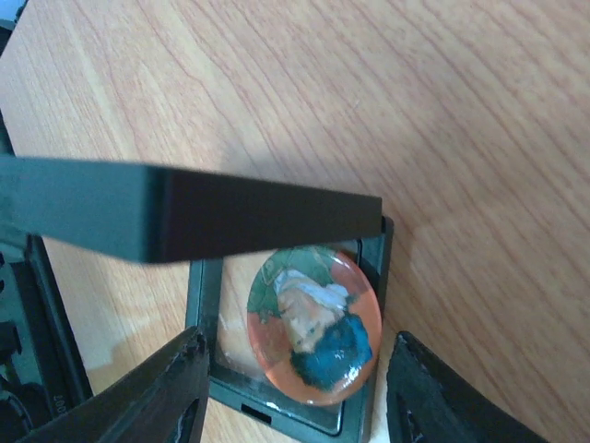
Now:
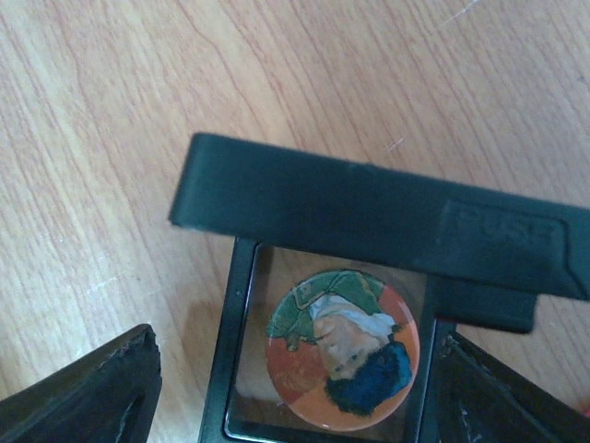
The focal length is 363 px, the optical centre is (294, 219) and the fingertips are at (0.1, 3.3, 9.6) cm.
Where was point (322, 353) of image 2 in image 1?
[285, 327]
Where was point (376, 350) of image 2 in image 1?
[331, 323]
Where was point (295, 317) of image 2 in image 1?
[264, 293]
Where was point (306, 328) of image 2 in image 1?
[272, 303]
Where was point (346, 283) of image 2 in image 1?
[300, 257]
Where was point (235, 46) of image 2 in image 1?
[212, 74]
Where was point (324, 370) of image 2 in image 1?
[289, 342]
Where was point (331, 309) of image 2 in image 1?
[290, 283]
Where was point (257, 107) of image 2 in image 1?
[233, 119]
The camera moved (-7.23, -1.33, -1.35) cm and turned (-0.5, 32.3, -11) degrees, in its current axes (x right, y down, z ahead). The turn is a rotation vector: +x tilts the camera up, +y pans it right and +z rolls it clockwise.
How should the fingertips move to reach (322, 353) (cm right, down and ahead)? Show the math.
Same point in image 1: (285, 327)
Lens distortion: small
With the camera's turn undone = (285, 327) rotated by (0.5, -32.3, 11) degrees = (26, 320)
Disparity in x = 26 − 322 = -296 px
Pixels from centre = 26 − 294 = -268 px
Depth = (focal length × move right − pixels from centre × move ahead) ÷ disparity = (363 × (-7.23) − (-268) × (-1.35)) ÷ (-296) = (-2624.49 − 361.8) ÷ (-296) = -2986.29 ÷ (-296) = 10.1 cm
Right of the camera = (x − centre x) × depth ÷ focal length = (322 − 294) × 10.1 ÷ 363 = 0.8 cm
Down from the camera = (y − centre y) × depth ÷ focal length = (353 − 219) × 10.1 ÷ 363 = 3.7 cm
Offset = (right, down, depth) − fingertips = (0.8, 3.7, 10.1) − (0.1, 3.3, 9.6) = (0.7, 0.4, 0.5) cm
Between the fingers? yes
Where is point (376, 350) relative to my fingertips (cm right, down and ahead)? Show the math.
Same point in image 1: (331, 323)
Lens distortion: small
With the camera's turn undone = (331, 323) rotated by (0.5, -32.3, 11) degrees = (90, 317)
Disparity in x = 90 − 376 = -286 px
Pixels from centre = 90 − 294 = -204 px
Depth = (focal length × move right − pixels from centre × move ahead) ÷ disparity = (363 × (-7.23) − (-204) × (-1.35)) ÷ (-286) = (-2624.49 − 275.4) ÷ (-286) = -2899.89 ÷ (-286) = 10.1 cm
Right of the camera = (x − centre x) × depth ÷ focal length = (376 − 294) × 10.1 ÷ 363 = 2.3 cm
Down from the camera = (y − centre y) × depth ÷ focal length = (350 − 219) × 10.1 ÷ 363 = 3.6 cm
Offset = (right, down, depth) − fingertips = (2.3, 3.6, 10.1) − (0.1, 3.3, 9.6) = (2.2, 0.3, 0.5) cm
Between the fingers? maybe
